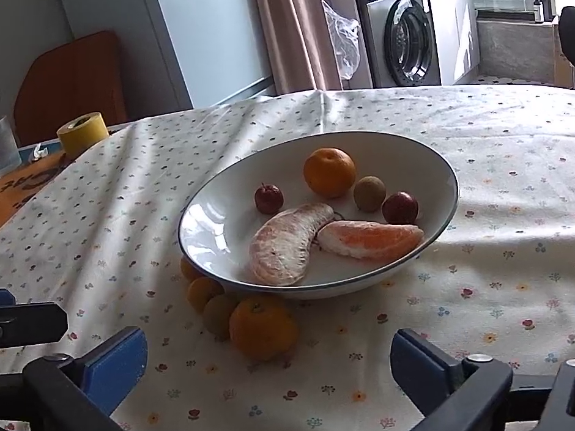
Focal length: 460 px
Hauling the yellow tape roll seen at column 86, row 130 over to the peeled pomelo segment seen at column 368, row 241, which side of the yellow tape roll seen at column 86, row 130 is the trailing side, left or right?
left

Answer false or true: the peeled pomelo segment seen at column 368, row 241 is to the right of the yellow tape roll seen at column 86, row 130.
true

